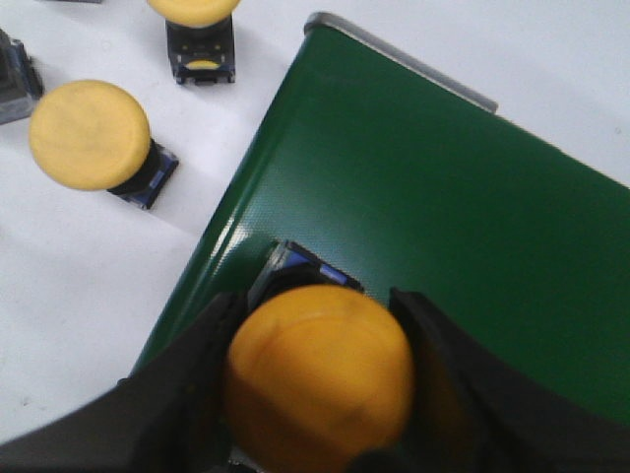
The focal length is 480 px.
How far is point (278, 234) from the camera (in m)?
0.174
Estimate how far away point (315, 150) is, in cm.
17.9
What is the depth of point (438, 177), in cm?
18.6
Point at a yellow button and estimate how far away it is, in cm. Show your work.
Pixel: (89, 133)
Edges: (90, 80), (90, 189)
Size in the image = 189 - 80 = 109 px
True size ≈ 3.7 cm
Distance = focal length × true size / size in the image = 480 × 3.7 / 109 = 16.3 cm
